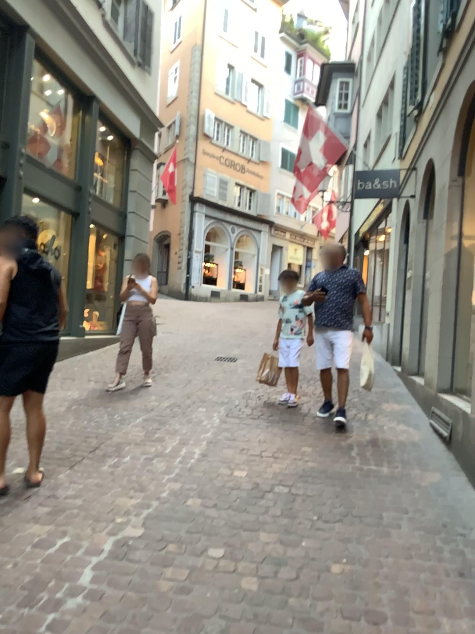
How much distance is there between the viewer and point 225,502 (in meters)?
3.02

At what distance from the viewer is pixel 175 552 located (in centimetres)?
246

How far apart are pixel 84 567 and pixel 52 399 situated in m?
2.89

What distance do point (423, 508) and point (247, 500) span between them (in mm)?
1022

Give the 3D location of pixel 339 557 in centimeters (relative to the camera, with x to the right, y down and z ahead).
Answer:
(48, 116, 246)

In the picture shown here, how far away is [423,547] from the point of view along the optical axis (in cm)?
260

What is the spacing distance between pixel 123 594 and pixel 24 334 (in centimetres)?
159

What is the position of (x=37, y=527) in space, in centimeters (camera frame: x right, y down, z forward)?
(-101, 110, 264)

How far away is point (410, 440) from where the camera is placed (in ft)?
13.9

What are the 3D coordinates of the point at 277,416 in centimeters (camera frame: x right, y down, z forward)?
(37, 98, 483)

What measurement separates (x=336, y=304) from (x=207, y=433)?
170 centimetres

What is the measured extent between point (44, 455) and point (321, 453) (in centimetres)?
198

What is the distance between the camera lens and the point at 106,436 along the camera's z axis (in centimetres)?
406

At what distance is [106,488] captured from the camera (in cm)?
314

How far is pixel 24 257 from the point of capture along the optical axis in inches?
123

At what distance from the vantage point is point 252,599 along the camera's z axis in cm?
212

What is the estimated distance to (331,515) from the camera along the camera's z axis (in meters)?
2.91
